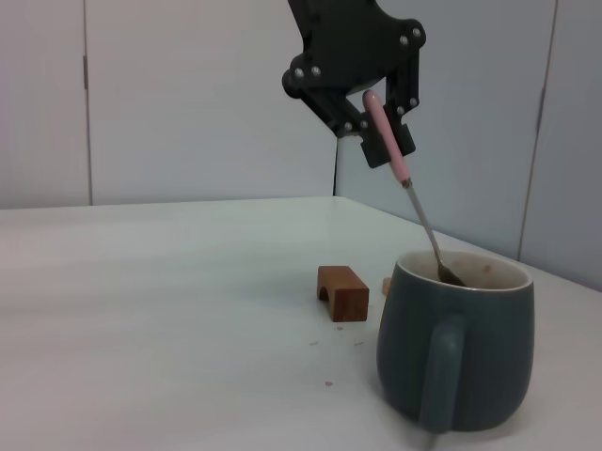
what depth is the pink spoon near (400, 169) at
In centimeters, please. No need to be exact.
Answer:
37 centimetres
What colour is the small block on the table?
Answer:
Brown
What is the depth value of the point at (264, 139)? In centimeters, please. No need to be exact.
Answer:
93 centimetres
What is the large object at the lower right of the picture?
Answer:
A mug
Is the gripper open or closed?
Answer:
Closed on a handle
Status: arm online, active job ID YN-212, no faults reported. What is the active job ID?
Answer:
YN-212
